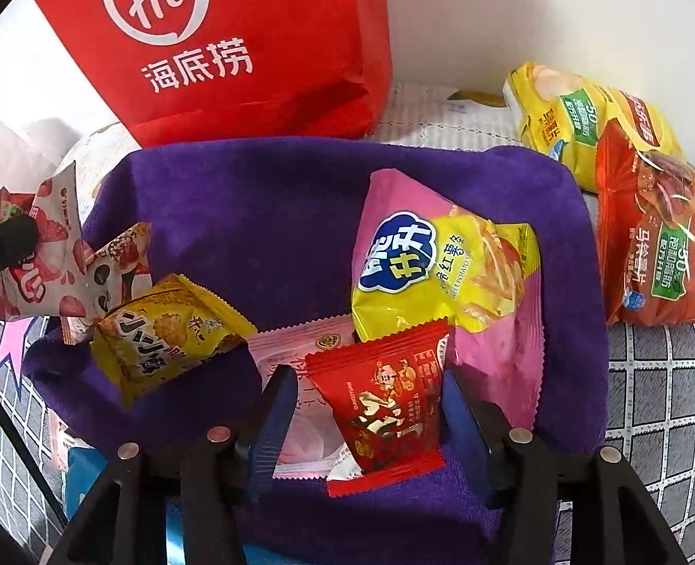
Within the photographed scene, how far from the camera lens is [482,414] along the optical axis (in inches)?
3.15

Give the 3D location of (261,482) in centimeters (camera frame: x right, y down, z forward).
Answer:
(-2.3, 5.0, 6.8)

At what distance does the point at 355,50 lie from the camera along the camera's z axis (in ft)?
0.469

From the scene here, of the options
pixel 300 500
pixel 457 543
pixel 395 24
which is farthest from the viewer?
pixel 395 24

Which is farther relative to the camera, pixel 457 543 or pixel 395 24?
pixel 395 24

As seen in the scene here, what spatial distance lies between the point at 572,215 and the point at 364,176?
114mm

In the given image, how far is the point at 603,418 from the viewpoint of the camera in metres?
0.090

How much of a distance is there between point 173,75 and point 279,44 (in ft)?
0.277

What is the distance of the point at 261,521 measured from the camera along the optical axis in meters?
0.111

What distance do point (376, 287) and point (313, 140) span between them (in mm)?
104

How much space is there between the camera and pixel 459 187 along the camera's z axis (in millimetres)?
160

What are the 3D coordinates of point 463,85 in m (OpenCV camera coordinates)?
(0.104, -0.183, 0.242)

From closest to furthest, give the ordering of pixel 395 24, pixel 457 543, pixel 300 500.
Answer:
1. pixel 457 543
2. pixel 300 500
3. pixel 395 24

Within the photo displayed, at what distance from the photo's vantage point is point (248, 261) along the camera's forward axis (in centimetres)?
18.6

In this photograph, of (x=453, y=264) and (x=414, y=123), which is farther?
(x=414, y=123)

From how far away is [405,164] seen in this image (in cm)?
16.4

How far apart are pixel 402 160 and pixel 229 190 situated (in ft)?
0.376

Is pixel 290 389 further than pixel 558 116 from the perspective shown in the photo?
No

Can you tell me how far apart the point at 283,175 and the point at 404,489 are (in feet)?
0.605

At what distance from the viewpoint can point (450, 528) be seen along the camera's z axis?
11.1 centimetres

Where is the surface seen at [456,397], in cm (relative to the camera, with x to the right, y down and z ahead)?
(3.5, 3.7, 9.5)

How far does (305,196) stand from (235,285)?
67 millimetres

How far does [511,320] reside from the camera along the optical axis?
0.109 meters
